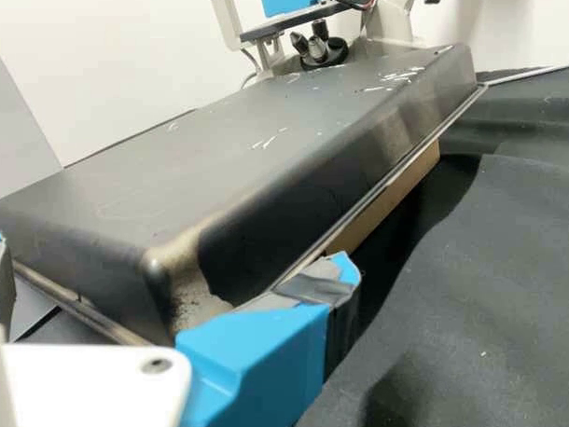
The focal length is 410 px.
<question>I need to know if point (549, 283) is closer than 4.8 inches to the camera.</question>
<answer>No</answer>
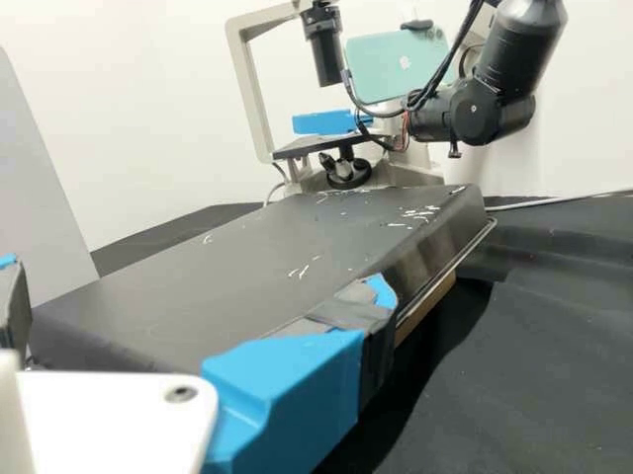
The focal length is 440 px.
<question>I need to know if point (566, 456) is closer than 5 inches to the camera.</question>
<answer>No</answer>
